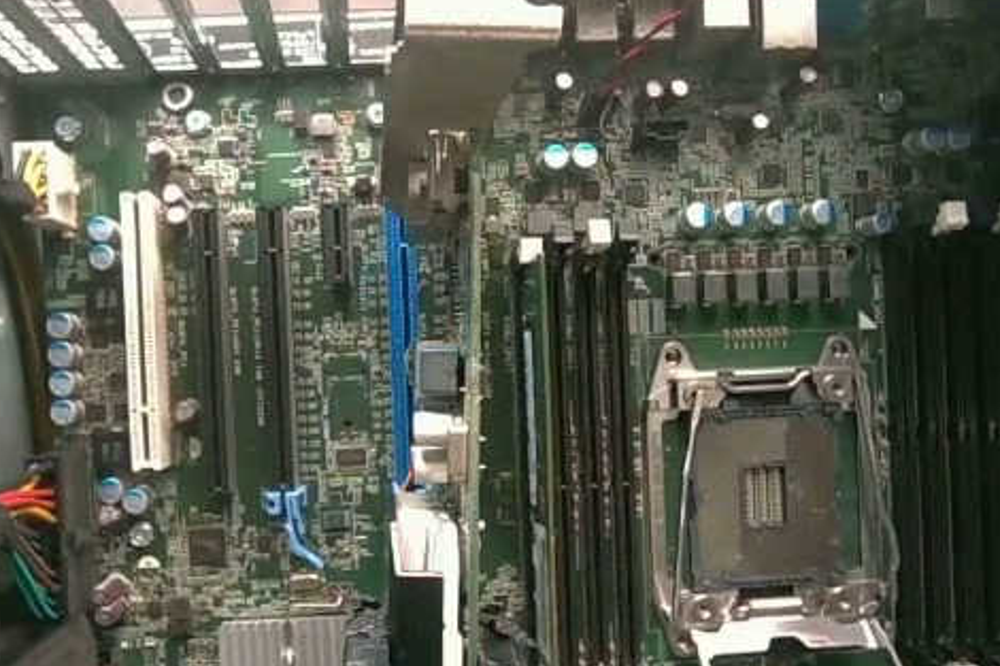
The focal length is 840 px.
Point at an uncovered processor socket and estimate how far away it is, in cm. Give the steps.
Position in the image: (764, 496)
Edges: (761, 366), (777, 638)
Size in the image = sqrt((777 - 761)^2 + (638 - 366)^2) = 272 px
Physical size: about 8.7 cm
Distance = focal length * physical size / size in the image = 840 * 8.7 / 272 = 26.9 cm
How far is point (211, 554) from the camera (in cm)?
26.9
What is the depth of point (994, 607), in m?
0.273
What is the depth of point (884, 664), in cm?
27.7
